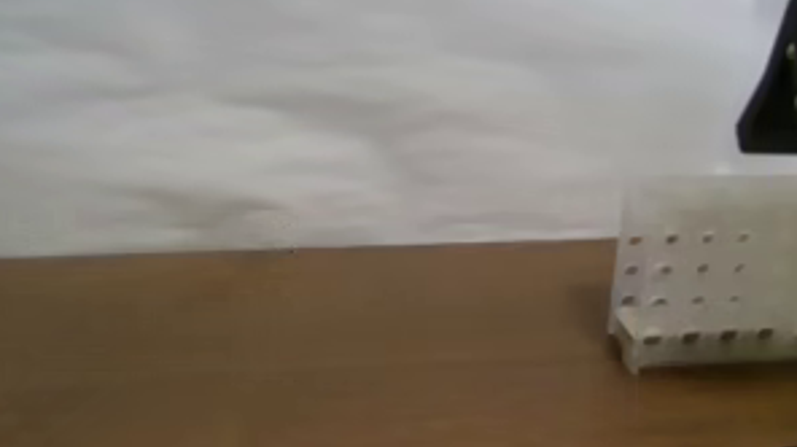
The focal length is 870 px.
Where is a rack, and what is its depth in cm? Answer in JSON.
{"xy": [790, 270], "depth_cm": 47.7}
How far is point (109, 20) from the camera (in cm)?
53.9
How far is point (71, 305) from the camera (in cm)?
54.7
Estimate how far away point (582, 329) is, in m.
0.534
